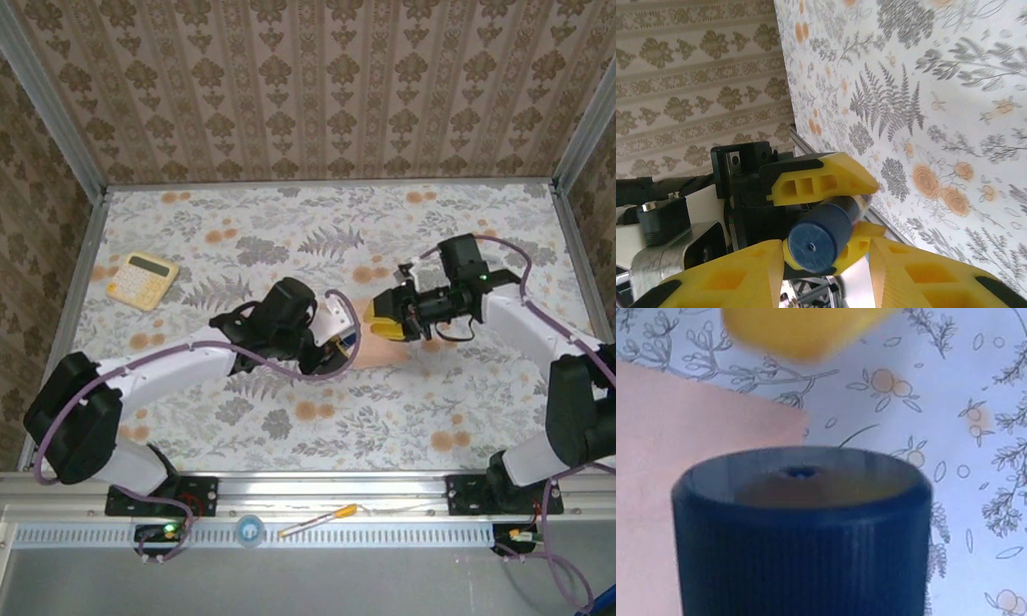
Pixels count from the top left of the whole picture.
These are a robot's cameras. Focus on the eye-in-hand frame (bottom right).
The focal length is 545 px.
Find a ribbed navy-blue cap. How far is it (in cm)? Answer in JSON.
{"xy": [804, 607], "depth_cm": 4.3}
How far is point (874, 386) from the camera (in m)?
0.26
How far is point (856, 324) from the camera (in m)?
0.07
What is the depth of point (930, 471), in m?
0.24
